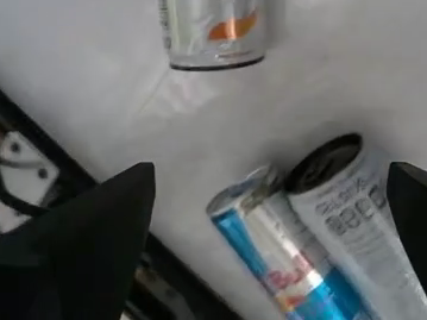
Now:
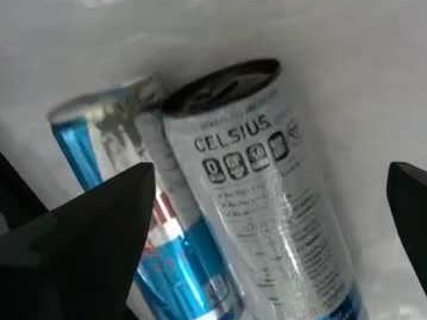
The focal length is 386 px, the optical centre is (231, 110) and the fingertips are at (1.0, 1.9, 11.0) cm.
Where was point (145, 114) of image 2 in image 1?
[273, 195]
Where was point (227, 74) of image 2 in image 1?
[324, 153]
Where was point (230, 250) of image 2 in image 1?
[364, 287]
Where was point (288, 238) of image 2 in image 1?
[406, 268]
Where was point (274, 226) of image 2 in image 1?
[394, 260]
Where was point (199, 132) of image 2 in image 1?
[317, 201]
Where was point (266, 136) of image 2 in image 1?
[367, 192]
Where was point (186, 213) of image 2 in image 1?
[321, 263]
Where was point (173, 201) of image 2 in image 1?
[309, 256]
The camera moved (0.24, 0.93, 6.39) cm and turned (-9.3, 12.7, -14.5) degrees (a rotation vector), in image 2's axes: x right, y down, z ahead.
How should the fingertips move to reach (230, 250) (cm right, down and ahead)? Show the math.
Same point in image 1: (364, 287)
Lens distortion: small
Corrected for the turn = (364, 287) rotated by (9.3, -12.7, 14.5) degrees = (234, 226)
Parallax in y = 226 - 250 = -24 px
Pixels from centre = 226 - 110 = 116 px
Depth = (focal length · move down - pixels from centre · move ahead) / parallax = (386 · 0.93 - 116 · 6.39) / (-24) = (358.98 - 741.24) / (-24) = -382.26 / (-24) = 15.9 cm
Right of the camera = (x - centre x) · depth / focal length = (230 - 231) · 15.9 / 386 = 0.0 cm
Down from the camera = (y - centre y) · depth / focal length = (250 - 110) · 15.9 / 386 = 5.8 cm
From the fingertips = (right, down, depth) - fingertips = (0.0, 5.8, 15.9) - (1.0, 1.9, 11.0) = (-1.0, 3.9, 4.9) cm
Between the fingers? no
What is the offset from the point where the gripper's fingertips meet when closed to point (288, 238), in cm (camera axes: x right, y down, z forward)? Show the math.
Same point in image 1: (406, 268)
Lens distortion: small, but there's too little parallax to triangulate reliably
Depth ≈ 15.3 cm
Right of the camera = (x - centre x) · depth / focal length = (288 - 231) · 15.3 / 386 = 2.3 cm
Down from the camera = (y - centre y) · depth / focal length = (238 - 110) · 15.3 / 386 = 5.1 cm
From the fingertips = (right, down, depth) - fingertips = (2.3, 5.1, 15.3) - (1.0, 1.9, 11.0) = (1.3, 3.2, 4.3) cm
Between the fingers? no
